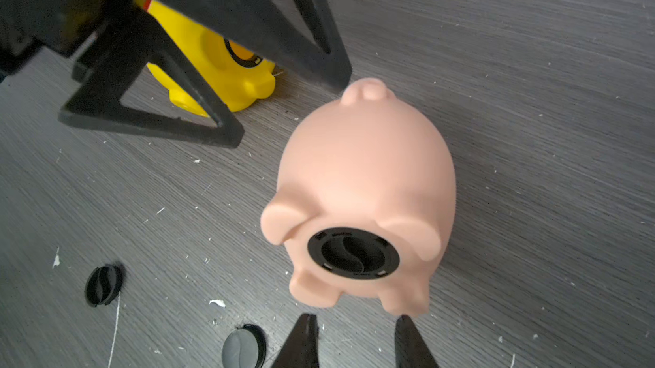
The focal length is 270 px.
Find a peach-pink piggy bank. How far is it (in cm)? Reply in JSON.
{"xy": [359, 213], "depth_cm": 9.8}
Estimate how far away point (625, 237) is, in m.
0.18
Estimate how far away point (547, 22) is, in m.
0.24
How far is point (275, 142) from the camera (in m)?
0.26
